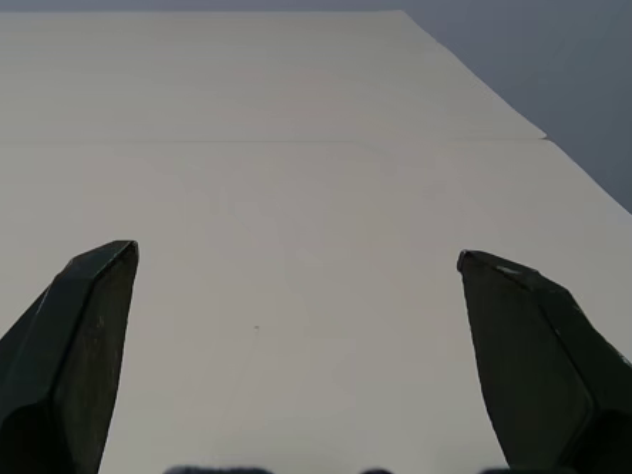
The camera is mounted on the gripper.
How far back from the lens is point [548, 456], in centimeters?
9.0
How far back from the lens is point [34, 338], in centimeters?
7.7
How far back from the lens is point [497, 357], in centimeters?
11.0
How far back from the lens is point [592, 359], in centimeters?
8.8
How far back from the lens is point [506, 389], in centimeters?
10.6
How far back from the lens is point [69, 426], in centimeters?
7.5
